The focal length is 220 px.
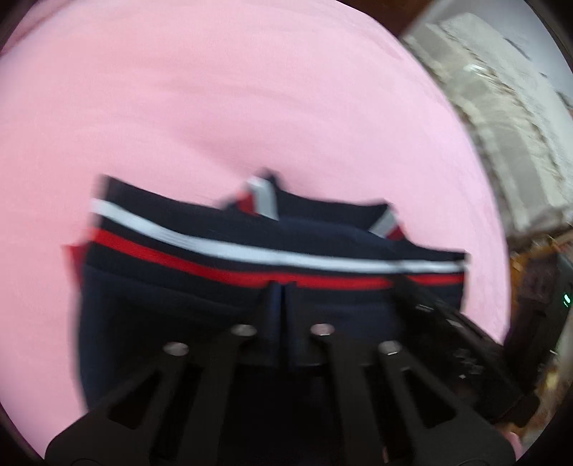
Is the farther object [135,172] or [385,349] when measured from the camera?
[135,172]

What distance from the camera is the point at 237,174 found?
0.624ft

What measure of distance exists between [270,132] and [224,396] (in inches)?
9.00

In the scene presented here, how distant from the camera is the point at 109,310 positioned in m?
0.103

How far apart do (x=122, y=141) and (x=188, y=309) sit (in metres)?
0.170

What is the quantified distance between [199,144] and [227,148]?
0.028 m

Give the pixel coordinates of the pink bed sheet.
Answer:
(215, 108)

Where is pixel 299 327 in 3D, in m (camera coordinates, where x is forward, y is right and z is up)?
(0.080, 0.006, -0.038)

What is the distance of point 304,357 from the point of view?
0.066 m

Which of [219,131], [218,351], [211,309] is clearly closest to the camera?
[218,351]

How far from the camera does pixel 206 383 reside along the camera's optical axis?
0.163 ft

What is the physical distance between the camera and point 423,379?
4.8 cm

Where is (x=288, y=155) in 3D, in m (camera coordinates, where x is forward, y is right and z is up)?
(0.216, 0.004, 0.078)

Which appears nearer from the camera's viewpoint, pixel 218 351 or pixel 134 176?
pixel 218 351

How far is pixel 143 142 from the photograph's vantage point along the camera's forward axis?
164 millimetres

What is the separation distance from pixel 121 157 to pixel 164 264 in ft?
0.372

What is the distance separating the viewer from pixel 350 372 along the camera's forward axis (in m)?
0.056

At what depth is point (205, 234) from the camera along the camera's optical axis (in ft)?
0.495

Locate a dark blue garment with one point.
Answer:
(201, 298)
